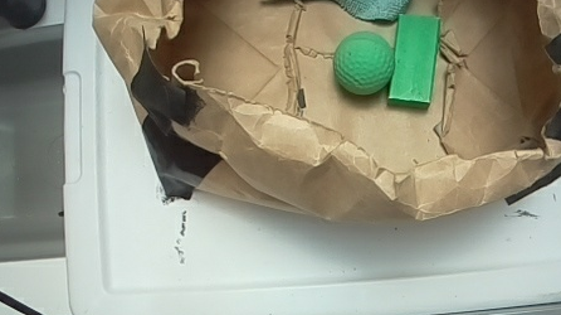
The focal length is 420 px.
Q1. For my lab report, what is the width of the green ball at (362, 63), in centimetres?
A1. 3.8 centimetres.

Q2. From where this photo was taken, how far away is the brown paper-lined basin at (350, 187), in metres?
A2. 0.181 metres.

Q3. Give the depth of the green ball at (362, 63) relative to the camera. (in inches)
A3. 10.3 inches.

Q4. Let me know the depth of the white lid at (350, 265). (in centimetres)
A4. 28.3 centimetres.

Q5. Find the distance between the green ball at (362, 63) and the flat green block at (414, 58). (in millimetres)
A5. 39 millimetres.

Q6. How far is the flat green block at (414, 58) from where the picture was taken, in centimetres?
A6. 27.3 centimetres.

